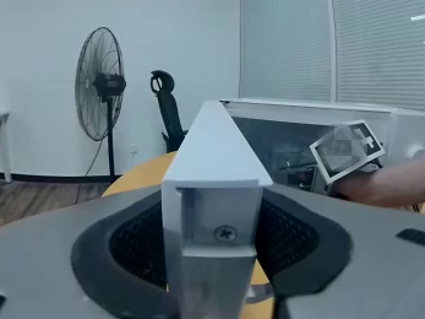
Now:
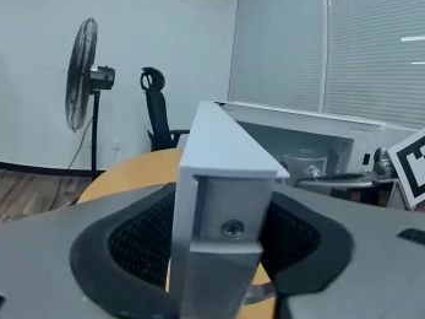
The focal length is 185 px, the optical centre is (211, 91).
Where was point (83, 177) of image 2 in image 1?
[103, 182]
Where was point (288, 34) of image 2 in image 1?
[294, 24]
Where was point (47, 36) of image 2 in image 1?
[55, 49]
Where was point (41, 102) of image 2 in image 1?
[55, 114]
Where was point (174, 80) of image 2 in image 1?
[185, 80]
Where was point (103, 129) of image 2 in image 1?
[119, 135]
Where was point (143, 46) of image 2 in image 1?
[151, 50]
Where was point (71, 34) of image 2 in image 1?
[77, 47]
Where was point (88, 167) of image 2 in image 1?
[107, 172]
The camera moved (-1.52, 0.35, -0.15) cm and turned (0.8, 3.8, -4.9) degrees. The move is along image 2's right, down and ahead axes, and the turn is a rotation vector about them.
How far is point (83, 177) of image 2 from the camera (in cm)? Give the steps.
Match in image 1: (103, 182)
Lens distortion: too large to triangulate
Estimated depth ≈ 153.0 cm
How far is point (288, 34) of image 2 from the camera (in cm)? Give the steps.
Match in image 1: (294, 24)
Lens distortion: too large to triangulate
Estimated depth ≈ 137.2 cm
